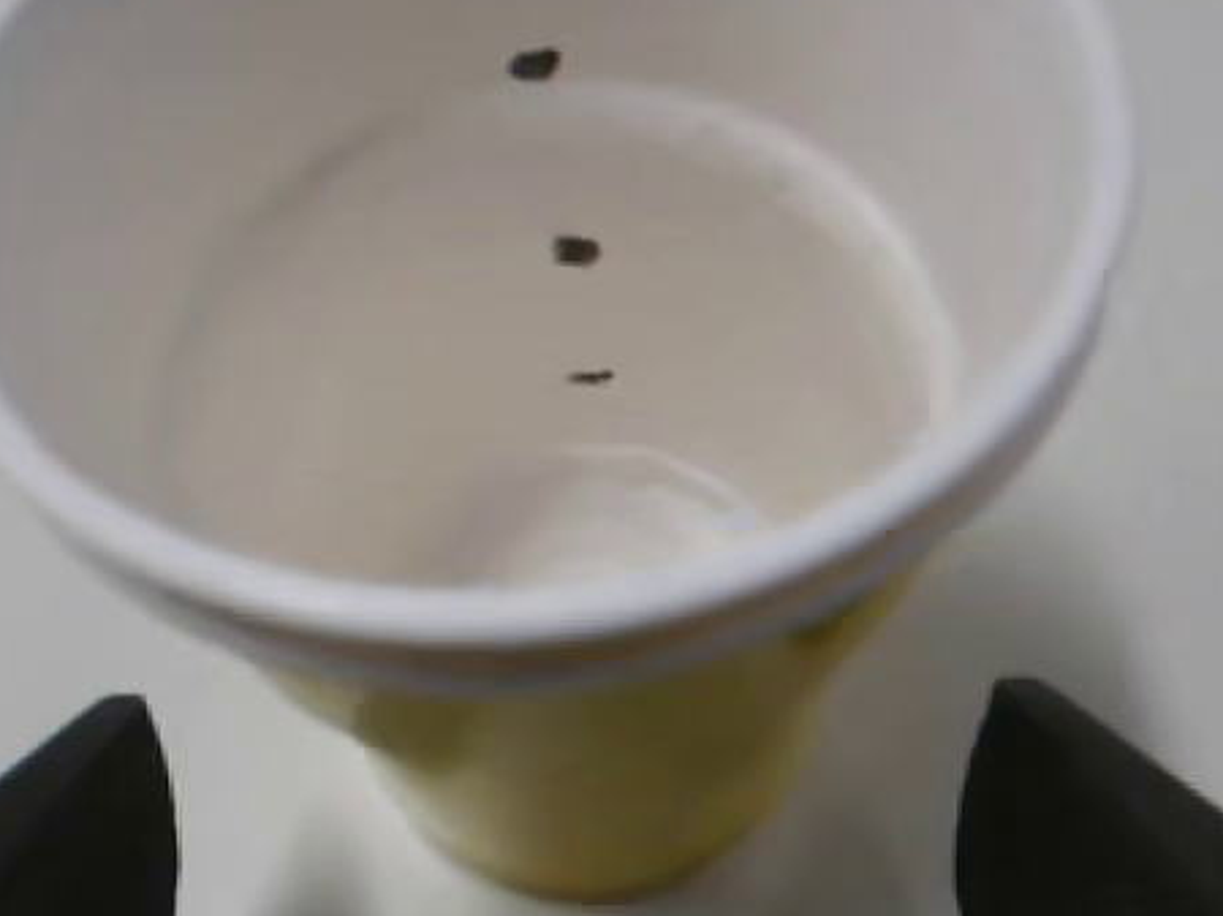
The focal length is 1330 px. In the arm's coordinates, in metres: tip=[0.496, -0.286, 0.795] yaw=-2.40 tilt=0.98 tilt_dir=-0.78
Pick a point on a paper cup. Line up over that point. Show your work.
Paper cup: pixel (506, 316)
Going straight down, the gripper lands at: (579, 831)
Offset right in the image ≈ -0.006 m
Offset up in the image ≈ 0.047 m
Image right, in the arm's axes = (cos(yaw), sin(yaw)) = (cos(-2.40), sin(-2.40)) = (-0.737, -0.675)
Image up, in the arm's axes = (-sin(yaw), cos(yaw)) = (0.675, -0.737)
Move = offset right × image right + offset up × image up = -0.006 × (-0.737, -0.675) + 0.047 × (0.675, -0.737) = (0.036, -0.031) m
New position = tip + move = (0.496, -0.286) + (0.036, -0.031) = (0.532, -0.317) m
Length of the move = √(0.036² + (-0.031)²) = 0.048 m
Lined up already (within 0.02 m)? 0.048 ≥ 0.02, so no
